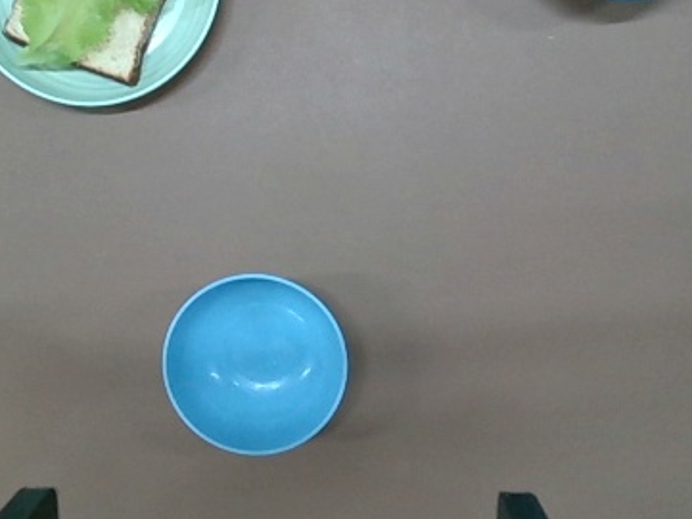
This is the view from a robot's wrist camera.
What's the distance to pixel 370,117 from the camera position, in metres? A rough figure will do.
around 0.57 metres
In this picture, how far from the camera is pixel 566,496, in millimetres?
around 608 millimetres
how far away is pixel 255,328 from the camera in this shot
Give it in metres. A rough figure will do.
around 0.58 metres
